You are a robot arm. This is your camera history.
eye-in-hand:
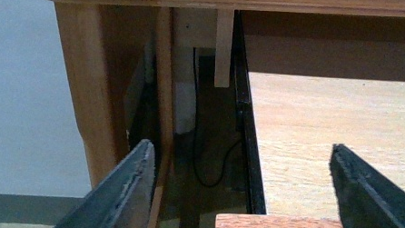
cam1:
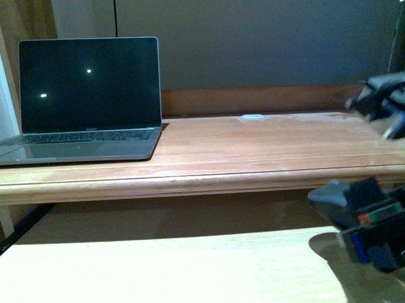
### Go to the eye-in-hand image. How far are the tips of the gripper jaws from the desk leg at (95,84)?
25.5 centimeters.

